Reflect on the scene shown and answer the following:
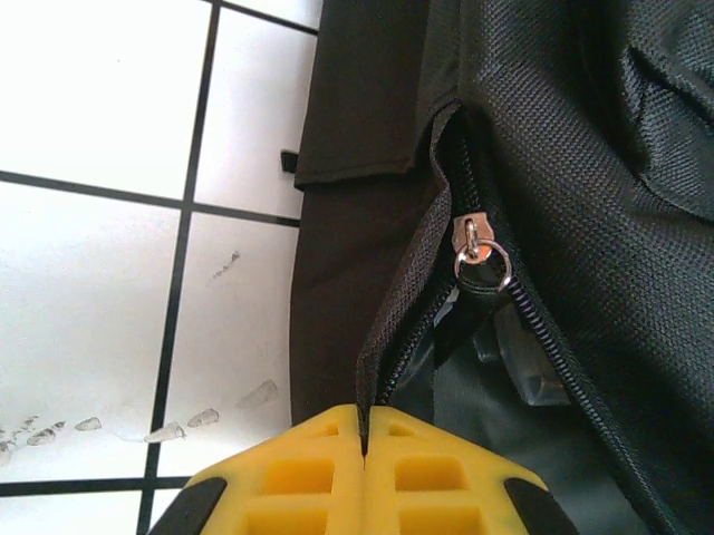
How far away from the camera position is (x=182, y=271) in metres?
0.166

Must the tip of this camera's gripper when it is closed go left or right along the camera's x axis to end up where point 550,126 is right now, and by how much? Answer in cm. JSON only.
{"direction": "right", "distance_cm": 4.3}

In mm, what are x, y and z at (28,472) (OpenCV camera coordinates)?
(-101, 63, 135)

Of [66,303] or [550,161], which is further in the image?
[66,303]

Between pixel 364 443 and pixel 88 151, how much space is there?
0.154 meters

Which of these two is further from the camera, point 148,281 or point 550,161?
point 148,281

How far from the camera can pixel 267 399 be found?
16.6cm

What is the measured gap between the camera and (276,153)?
0.192m

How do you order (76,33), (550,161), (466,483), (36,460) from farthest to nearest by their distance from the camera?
(76,33) > (36,460) > (550,161) > (466,483)

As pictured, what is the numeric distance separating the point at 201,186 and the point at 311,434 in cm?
12.8

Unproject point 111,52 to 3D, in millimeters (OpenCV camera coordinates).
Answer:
(-98, -87, 175)

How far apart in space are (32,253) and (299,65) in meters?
0.136

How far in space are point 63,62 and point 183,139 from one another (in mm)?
51

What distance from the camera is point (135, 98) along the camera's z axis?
17.5cm

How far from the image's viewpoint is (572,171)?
98 mm

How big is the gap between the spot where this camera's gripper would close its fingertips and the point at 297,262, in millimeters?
90

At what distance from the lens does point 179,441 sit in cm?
15.2

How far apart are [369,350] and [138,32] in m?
0.173

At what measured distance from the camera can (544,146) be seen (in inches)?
3.89

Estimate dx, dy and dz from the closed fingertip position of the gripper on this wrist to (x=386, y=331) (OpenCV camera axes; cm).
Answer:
(0.5, -2.1, 0.1)

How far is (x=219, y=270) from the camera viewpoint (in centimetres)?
17.1

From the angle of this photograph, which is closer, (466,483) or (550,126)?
(466,483)

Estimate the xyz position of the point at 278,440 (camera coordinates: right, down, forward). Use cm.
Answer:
(-1.3, 3.0, 7.6)

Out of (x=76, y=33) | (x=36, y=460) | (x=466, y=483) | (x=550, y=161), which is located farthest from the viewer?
(x=76, y=33)

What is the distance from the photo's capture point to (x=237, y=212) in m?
0.179

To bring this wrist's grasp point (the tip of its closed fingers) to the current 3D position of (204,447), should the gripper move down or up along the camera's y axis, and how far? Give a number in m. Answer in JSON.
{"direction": "down", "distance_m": 0.028}

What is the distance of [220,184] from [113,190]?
0.128ft
